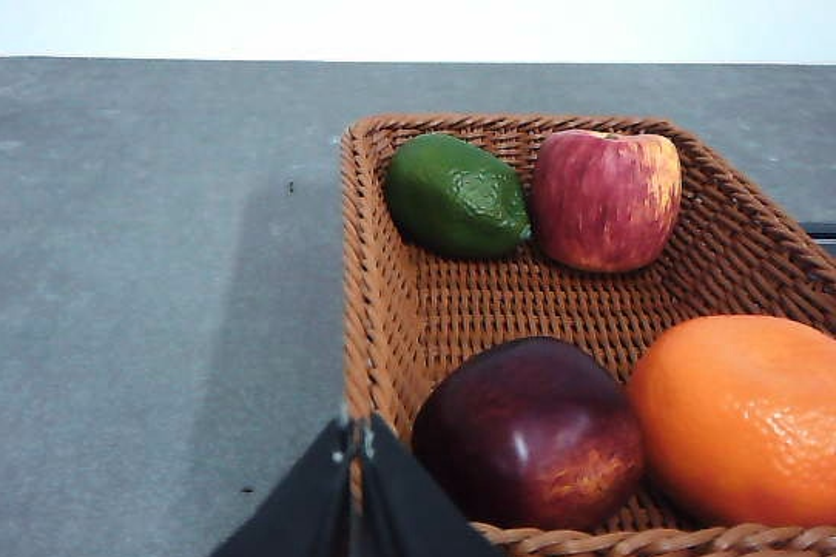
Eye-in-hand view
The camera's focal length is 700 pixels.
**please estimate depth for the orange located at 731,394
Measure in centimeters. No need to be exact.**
21 cm

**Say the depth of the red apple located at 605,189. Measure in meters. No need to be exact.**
0.32 m

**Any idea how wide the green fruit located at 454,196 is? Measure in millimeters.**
57 mm

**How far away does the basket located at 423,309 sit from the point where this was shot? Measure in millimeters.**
334 mm

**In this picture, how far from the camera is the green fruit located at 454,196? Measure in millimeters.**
345 mm

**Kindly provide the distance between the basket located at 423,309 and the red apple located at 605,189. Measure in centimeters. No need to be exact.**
10 cm

